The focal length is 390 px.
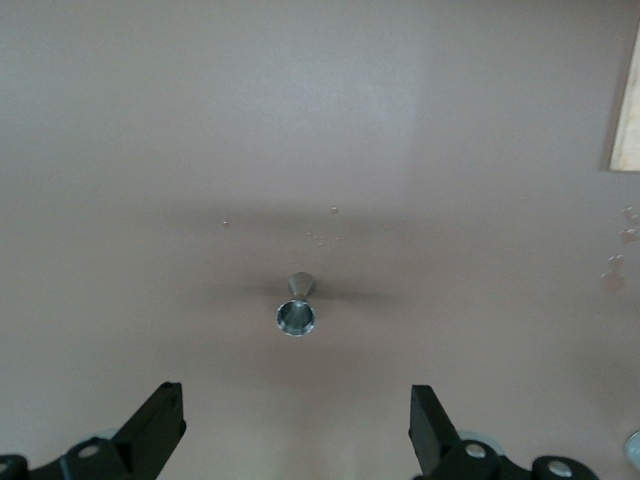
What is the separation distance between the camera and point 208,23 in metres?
0.488

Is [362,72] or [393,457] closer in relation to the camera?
[362,72]

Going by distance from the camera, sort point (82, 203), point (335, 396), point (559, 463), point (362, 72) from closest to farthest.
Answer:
point (559, 463)
point (362, 72)
point (82, 203)
point (335, 396)

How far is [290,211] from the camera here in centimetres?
55.3

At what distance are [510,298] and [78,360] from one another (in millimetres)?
686

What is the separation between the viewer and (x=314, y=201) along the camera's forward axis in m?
0.550

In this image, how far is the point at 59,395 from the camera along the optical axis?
630 millimetres

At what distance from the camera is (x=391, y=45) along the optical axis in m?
0.496

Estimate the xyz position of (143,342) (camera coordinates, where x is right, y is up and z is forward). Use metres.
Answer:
(-0.283, -0.155, 0.607)

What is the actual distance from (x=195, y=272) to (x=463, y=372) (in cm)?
45.2

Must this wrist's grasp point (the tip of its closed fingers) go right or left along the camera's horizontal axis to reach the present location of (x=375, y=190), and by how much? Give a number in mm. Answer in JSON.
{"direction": "right", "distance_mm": 84}

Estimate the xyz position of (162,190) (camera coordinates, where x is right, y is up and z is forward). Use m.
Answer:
(-0.227, 0.076, 0.544)

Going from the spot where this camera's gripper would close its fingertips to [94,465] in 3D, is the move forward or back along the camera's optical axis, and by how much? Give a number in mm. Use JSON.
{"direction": "back", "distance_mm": 65}

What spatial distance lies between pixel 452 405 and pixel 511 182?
0.373 m

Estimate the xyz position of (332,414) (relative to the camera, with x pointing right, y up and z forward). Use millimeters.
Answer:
(15, -285, 645)

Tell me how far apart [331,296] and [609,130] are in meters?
0.450

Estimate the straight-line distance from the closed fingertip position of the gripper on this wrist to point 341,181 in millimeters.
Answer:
409

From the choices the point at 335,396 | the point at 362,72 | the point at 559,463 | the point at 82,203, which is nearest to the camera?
the point at 559,463

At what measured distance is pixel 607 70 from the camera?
0.505 meters

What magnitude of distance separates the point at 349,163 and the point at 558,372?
0.482m

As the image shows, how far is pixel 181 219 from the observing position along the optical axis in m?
0.555

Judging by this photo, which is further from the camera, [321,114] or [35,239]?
[35,239]

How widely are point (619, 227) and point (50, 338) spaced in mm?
880

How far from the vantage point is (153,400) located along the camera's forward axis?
16.2 cm

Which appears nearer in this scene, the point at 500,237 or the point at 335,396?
the point at 500,237

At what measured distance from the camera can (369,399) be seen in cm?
63.8

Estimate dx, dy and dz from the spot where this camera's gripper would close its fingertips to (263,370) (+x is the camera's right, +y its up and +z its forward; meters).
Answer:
(-0.086, -0.141, 0.457)
